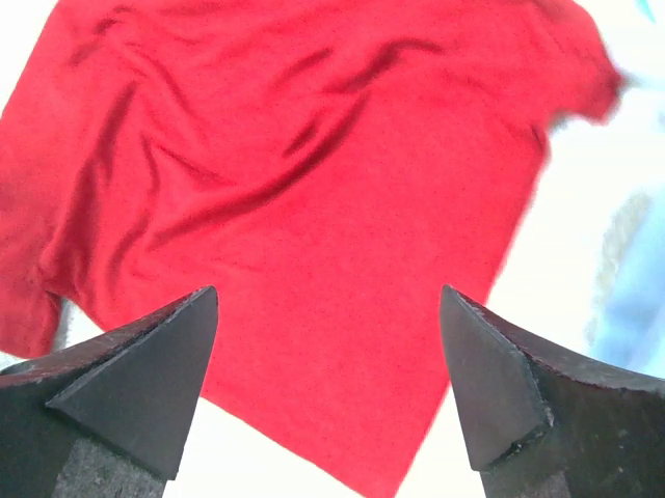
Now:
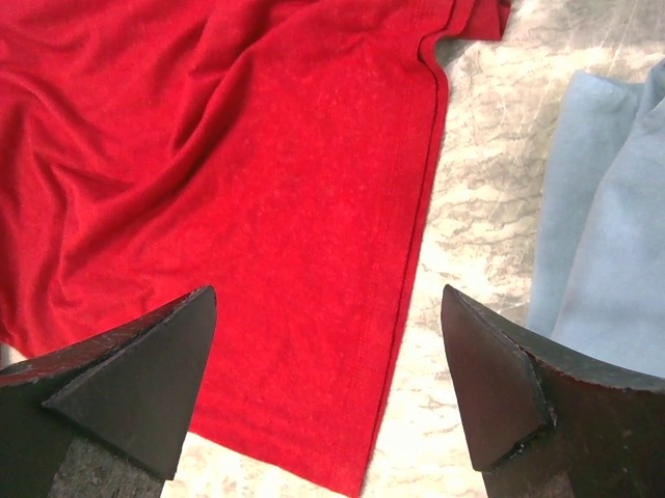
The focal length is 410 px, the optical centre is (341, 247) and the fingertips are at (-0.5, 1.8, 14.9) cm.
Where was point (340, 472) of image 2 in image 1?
[376, 482]
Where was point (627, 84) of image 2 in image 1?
out of view
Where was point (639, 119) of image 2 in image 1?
out of view
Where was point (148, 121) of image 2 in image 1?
[257, 126]
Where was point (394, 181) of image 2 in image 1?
[479, 228]
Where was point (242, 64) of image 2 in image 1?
[361, 95]
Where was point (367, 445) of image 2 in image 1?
[407, 461]
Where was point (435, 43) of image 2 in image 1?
[548, 113]
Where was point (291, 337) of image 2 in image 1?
[353, 347]
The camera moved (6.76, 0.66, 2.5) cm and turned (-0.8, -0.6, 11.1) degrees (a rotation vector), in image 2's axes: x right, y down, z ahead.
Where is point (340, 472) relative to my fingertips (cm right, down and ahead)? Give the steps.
In image 1: (376, 482)
Lens distortion: small
With the camera's turn undone = (376, 482) rotated by (0.8, 0.6, -11.1) degrees = (424, 463)
Disparity in x = 424 − 340 = 84 px
Pixels from centre = 424 − 341 = 83 px
Depth = (focal length × move right − pixels from centre × move ahead) / disparity = (410 × 6.76 − 83 × 2.5) / 84 = (2771.6 − 207.5) / 84 = 2564.1 / 84 = 30.5 cm
Right of the camera ≈ -0.1 cm
Down from the camera ≈ 16.9 cm
From the fingertips = (right, down, depth) − fingertips = (-0.1, 16.9, 30.5) − (-0.5, 1.8, 14.9) = (0.4, 15.1, 15.6) cm
Between the fingers? no
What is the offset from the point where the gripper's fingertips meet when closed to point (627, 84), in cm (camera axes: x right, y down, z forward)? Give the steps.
In image 1: out of view, so can't triangulate
Depth ≈ 21.7 cm
Right of the camera ≈ 15.4 cm
Down from the camera ≈ -8.7 cm
From the fingertips = (right, down, depth) − fingertips = (15.4, -8.7, 21.7) − (-0.5, 1.8, 14.9) = (15.9, -10.5, 6.8) cm
Between the fingers? no
